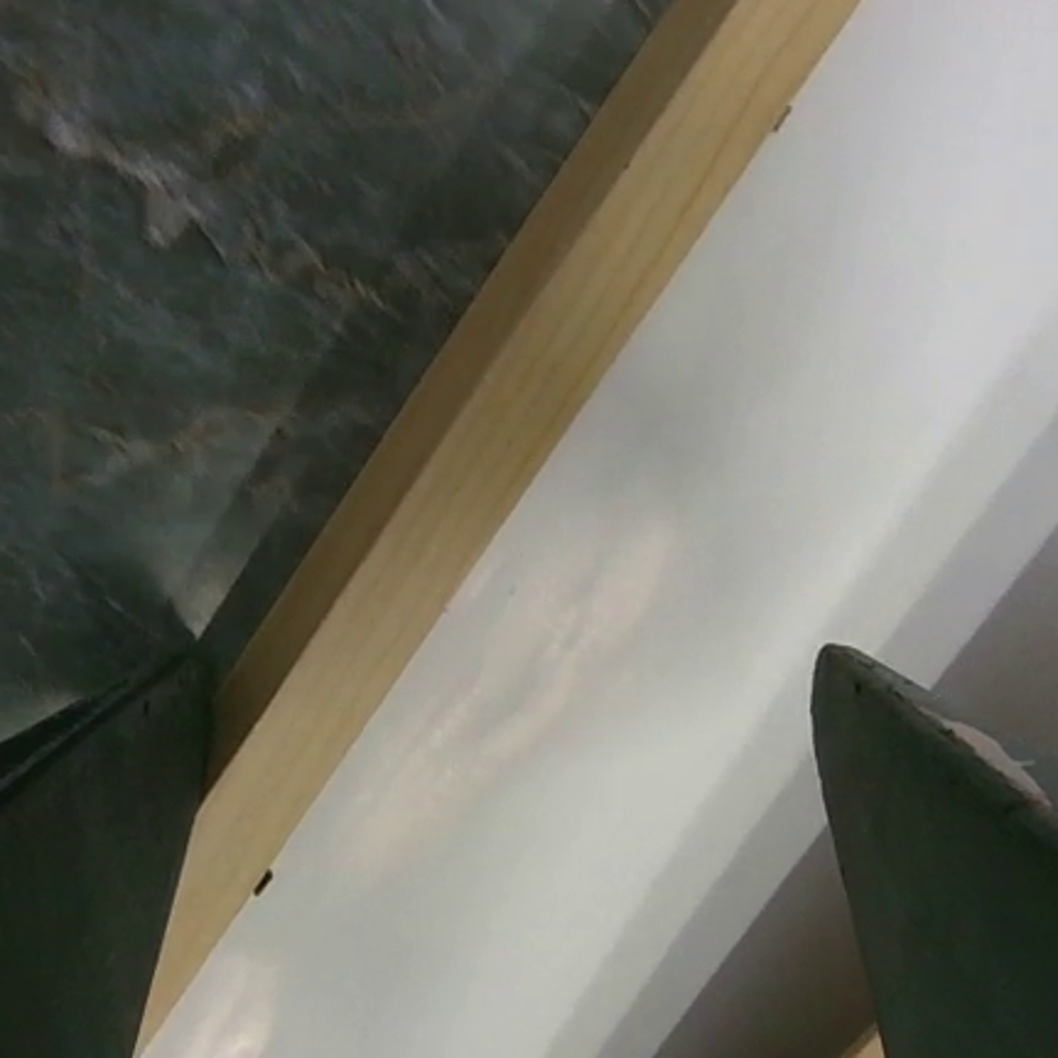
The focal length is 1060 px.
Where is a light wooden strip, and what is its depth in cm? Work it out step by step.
Location: (764, 3)
Edges: (398, 417), (516, 497)
Size in pixels = √((516 − 398)² + (497 − 417)²) = 143 px
Actual size ≈ 1.9 cm
Depth = focal length × actual size ÷ size in pixels = 1060 × 1.9 ÷ 143 = 14.1 cm
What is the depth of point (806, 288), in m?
0.167
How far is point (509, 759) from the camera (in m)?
0.181
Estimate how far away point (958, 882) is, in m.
0.099
